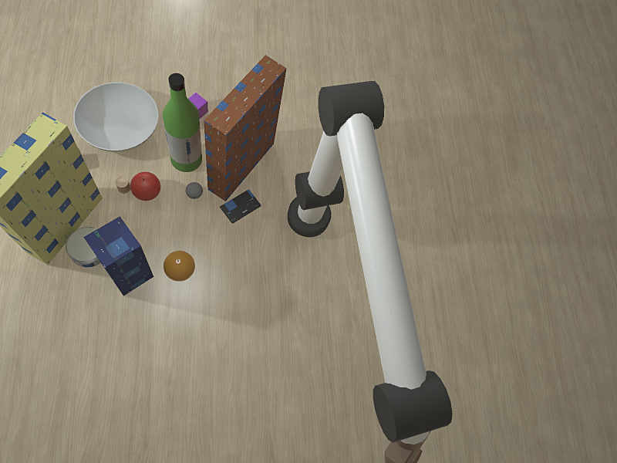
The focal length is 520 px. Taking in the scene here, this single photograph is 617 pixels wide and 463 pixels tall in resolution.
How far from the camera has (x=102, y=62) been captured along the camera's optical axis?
4.383ft

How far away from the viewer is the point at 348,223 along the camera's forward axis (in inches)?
49.95

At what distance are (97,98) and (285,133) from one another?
1.538 ft

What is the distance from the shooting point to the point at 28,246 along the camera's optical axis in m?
1.024

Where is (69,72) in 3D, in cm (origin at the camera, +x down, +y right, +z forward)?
(-40.3, -60.8, 130.9)

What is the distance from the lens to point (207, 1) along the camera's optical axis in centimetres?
146.6

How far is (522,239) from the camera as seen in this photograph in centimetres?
132.7

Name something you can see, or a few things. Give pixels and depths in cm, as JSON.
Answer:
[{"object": "card", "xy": [240, 206], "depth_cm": 124.1}, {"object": "ball", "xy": [193, 190], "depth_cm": 119.8}, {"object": "cylinder", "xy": [123, 184], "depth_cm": 118.4}, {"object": "box", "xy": [120, 255], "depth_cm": 95.4}]

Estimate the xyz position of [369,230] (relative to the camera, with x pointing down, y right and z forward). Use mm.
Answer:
(-2, 90, 768)

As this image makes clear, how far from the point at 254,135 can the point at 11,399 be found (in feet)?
2.374

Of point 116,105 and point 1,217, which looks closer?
point 1,217

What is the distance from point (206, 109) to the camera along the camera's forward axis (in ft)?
4.305

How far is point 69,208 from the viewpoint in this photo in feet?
3.540

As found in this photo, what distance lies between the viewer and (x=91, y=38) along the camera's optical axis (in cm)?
135.9

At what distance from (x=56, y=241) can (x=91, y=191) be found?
5.08 inches

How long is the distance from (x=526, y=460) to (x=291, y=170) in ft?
2.791

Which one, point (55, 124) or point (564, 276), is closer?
point (55, 124)

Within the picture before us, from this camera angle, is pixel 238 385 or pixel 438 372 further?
pixel 438 372
